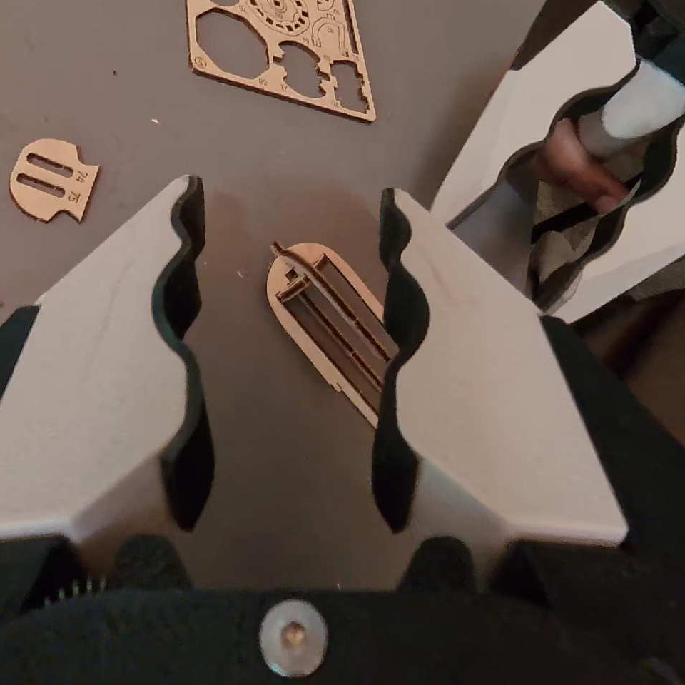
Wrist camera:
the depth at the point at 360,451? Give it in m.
Looks like 0.206 meters.

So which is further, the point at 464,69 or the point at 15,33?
My answer is the point at 464,69.

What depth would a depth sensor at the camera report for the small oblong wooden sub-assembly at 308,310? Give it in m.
Looks like 0.206 meters.

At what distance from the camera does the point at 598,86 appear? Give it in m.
It's about 0.179 meters away.

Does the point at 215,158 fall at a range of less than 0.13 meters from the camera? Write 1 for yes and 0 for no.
0

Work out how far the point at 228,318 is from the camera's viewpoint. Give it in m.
It's roughly 0.186 meters from the lens.

